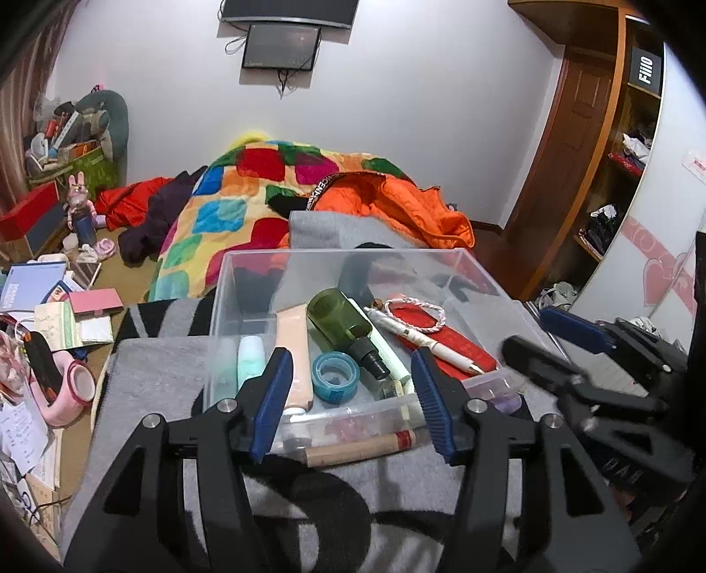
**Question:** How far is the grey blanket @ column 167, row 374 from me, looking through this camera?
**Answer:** about 18.5 cm

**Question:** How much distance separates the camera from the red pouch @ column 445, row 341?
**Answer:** about 25.2 cm

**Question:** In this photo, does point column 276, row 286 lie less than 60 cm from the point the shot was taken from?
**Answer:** yes

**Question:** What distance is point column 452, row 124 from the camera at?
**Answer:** about 158.4 cm

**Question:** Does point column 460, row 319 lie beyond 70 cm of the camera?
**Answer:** no

